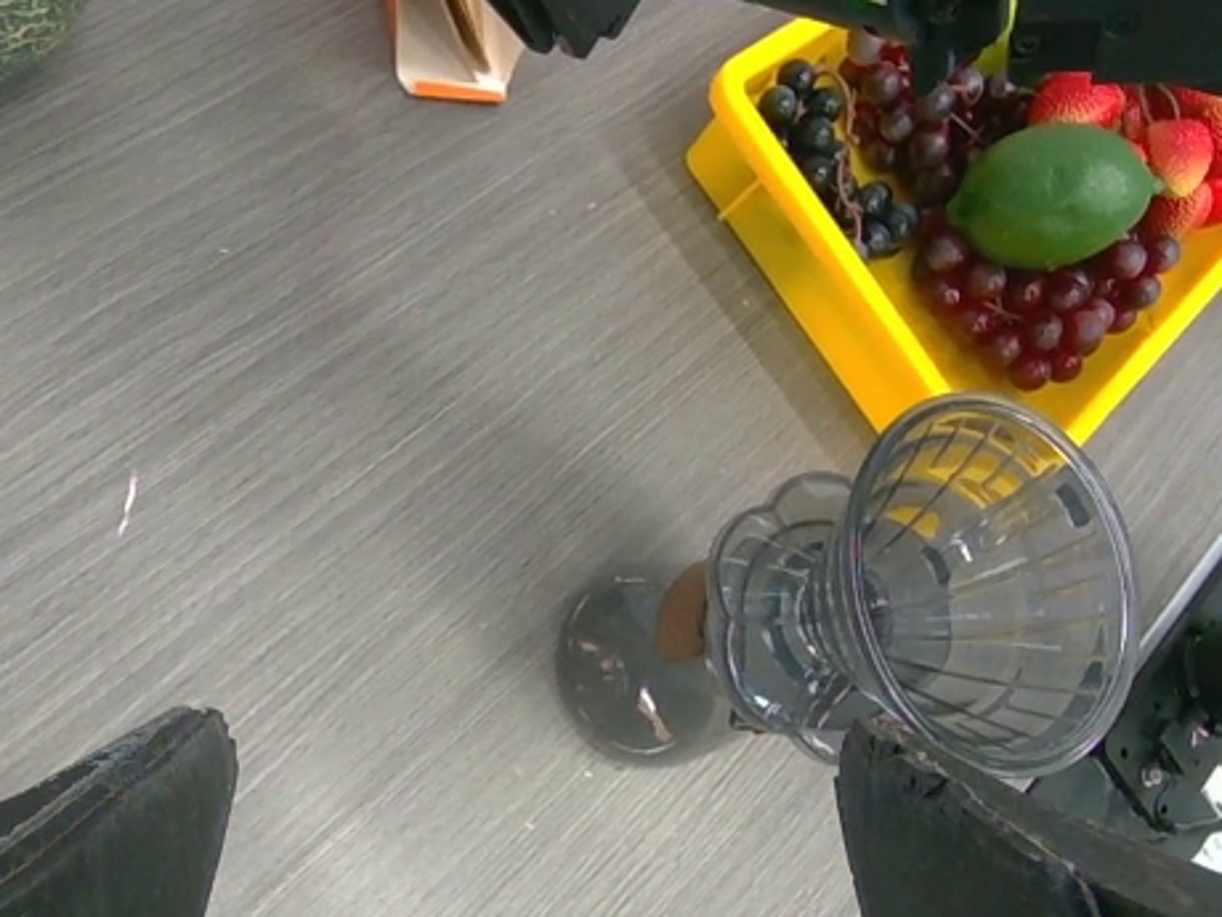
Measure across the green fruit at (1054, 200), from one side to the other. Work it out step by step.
Real size ≈ 7.0 cm
Opposite edges: (1010, 134), (1091, 256)
Size in pixels = √((1091 − 1010)² + (256 − 134)²) = 146 px
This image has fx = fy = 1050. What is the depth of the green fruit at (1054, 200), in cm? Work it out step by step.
Distance from the camera = focal length × real size ÷ size in pixels = 1050 × 7.0 ÷ 146 = 50.3 cm
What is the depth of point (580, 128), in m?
0.500
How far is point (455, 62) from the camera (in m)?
0.464
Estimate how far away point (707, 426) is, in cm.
50.1
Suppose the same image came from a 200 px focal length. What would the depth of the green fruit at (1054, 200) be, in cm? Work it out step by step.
Distance from the camera = focal length × real size ÷ size in pixels = 200 × 7.0 ÷ 146 = 9.6 cm
